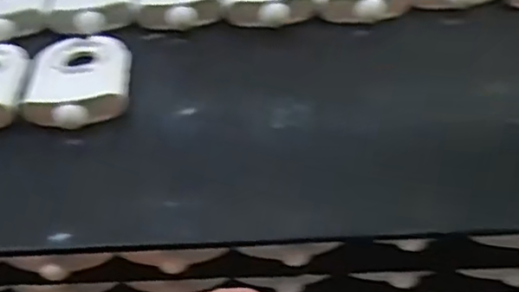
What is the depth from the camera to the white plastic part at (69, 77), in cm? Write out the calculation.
Edge pixels: (22, 98), (129, 98)
Real span across the view ≈ 6.5 cm
Apparent span = 129 - 22 = 107 px
Focal length ≈ 640 px
Distance from the camera = focal length × real span / apparent span = 640 × 6.5 / 107 = 38.9 cm
